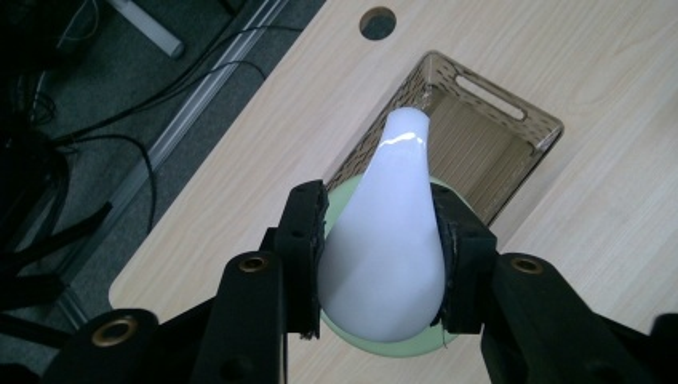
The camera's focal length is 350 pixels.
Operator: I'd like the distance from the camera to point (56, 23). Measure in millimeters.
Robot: 1497 millimeters.
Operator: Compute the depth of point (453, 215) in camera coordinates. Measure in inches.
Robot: 3.5 inches.
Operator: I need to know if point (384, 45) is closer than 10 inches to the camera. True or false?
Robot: False.
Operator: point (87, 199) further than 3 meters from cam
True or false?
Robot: False.
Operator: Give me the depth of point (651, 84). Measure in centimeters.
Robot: 37.4 centimeters.
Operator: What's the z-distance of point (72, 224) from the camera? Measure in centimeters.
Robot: 133.5 centimeters.
